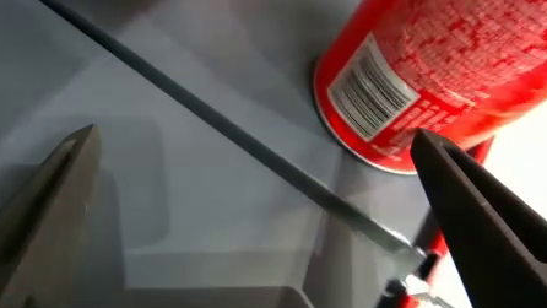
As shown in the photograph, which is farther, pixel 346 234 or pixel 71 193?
pixel 346 234

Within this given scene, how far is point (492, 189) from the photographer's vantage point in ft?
0.342

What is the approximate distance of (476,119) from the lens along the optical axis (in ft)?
0.403

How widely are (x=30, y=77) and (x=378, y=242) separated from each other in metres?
0.139

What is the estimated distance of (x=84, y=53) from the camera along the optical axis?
0.148 m

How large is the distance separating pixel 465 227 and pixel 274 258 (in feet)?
0.190

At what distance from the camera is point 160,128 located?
143mm

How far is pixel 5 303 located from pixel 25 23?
0.121 metres

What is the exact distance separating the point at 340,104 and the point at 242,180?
4.5cm

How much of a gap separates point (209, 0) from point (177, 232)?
10.0 centimetres

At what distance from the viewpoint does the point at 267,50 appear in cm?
16.8

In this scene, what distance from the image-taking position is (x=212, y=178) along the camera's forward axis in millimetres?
140

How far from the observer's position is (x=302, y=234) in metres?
0.140

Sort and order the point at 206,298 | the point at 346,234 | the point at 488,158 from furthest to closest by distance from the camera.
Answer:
1. the point at 488,158
2. the point at 346,234
3. the point at 206,298

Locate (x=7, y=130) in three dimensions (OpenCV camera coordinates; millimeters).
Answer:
(-91, -8, 130)

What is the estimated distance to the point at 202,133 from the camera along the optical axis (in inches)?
5.76

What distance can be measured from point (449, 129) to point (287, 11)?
0.285ft

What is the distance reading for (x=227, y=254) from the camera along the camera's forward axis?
5.15 inches

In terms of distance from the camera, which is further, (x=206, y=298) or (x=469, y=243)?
(x=206, y=298)

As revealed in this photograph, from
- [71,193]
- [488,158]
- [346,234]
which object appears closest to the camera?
[71,193]

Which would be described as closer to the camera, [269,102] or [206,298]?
[206,298]

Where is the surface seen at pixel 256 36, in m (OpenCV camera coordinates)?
(-0.007, -0.049, 0.169)

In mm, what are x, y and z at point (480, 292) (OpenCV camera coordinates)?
(48, 33, 100)
